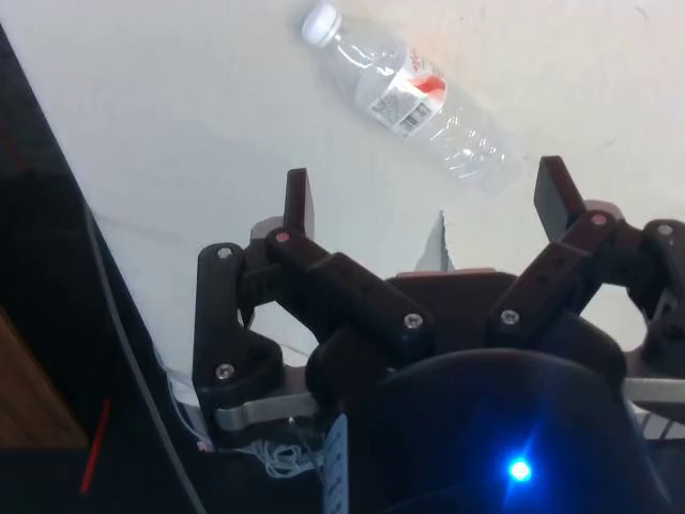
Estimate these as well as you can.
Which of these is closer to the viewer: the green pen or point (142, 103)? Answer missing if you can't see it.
missing

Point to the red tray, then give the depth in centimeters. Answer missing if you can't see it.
missing

